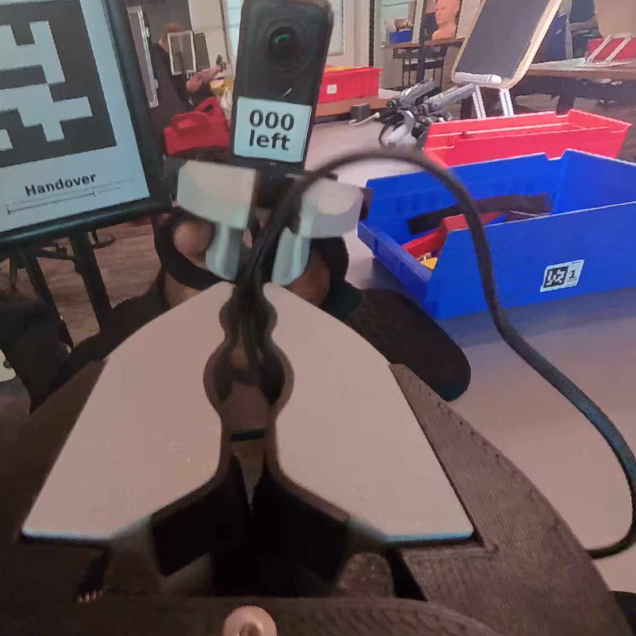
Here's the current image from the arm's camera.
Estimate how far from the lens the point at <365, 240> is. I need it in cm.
62.6 centimeters.
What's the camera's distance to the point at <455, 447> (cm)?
8.2 centimeters.
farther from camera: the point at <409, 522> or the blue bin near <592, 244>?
The blue bin near <592, 244>.
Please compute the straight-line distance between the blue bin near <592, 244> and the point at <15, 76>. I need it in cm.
61.6 centimeters.
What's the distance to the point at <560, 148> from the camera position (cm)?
89.3 centimeters.
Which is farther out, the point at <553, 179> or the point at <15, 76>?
The point at <553, 179>.
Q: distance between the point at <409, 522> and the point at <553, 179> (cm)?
72.2 centimeters.
